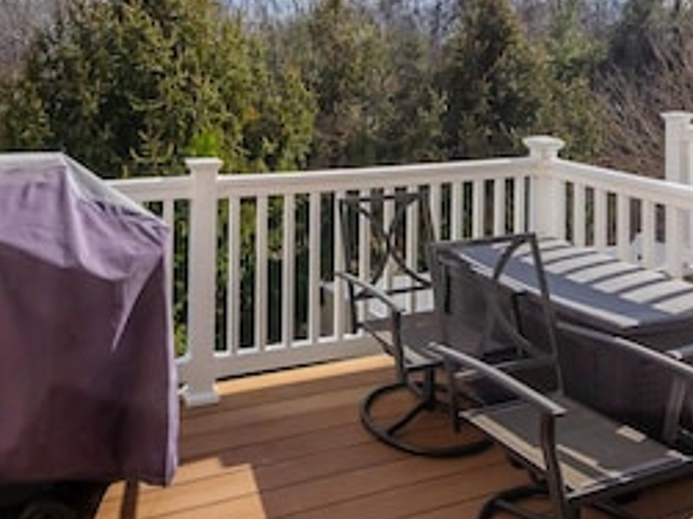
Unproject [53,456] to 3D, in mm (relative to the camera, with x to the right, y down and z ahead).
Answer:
(-821, 539, 2072)

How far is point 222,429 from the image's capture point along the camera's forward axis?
3290 mm

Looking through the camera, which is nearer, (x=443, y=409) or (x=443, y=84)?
(x=443, y=409)

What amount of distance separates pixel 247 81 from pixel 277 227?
1.83 metres

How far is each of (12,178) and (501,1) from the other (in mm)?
11371

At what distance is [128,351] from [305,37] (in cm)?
1124

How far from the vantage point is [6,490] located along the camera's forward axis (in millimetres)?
2257

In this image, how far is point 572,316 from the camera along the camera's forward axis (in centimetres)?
281

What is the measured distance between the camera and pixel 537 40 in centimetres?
1474

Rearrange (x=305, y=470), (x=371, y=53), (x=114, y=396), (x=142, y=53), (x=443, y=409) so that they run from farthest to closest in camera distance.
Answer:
(x=371, y=53) > (x=142, y=53) > (x=443, y=409) > (x=305, y=470) > (x=114, y=396)

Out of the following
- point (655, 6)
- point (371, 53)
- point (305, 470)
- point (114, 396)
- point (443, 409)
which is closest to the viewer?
point (114, 396)

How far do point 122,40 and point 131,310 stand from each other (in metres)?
5.40

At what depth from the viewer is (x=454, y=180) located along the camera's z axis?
4.10 meters

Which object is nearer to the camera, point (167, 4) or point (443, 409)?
point (443, 409)

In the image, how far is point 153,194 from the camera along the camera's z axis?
130 inches

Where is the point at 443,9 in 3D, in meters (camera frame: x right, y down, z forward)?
(2.02, -5.54, 16.47)

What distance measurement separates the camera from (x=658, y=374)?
2.82 meters

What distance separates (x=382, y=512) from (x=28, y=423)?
129 centimetres

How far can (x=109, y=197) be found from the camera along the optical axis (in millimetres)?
2401

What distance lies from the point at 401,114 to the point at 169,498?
10660mm

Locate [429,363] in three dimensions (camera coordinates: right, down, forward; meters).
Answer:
(0.29, 0.38, 3.15)

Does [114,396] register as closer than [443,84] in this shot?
Yes

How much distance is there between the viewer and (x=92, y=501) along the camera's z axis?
8.41ft
